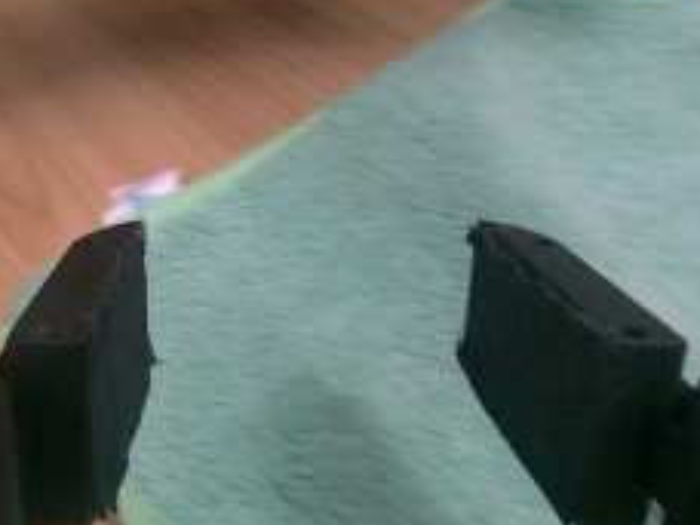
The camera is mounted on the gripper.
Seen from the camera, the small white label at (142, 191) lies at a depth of 18.3 centimeters.
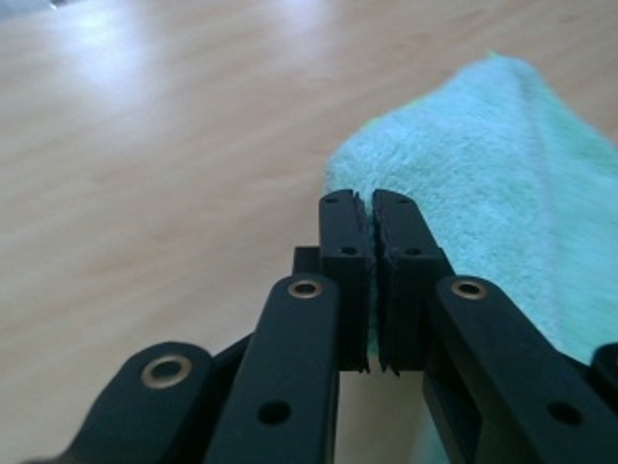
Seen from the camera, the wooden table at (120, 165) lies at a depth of 22.8 centimeters.
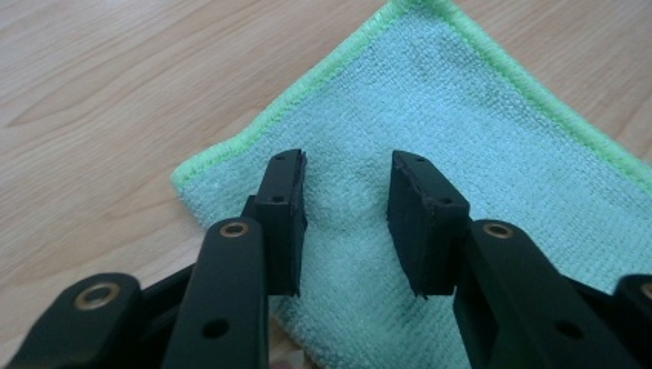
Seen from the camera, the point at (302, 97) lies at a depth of 11.4 centimeters.
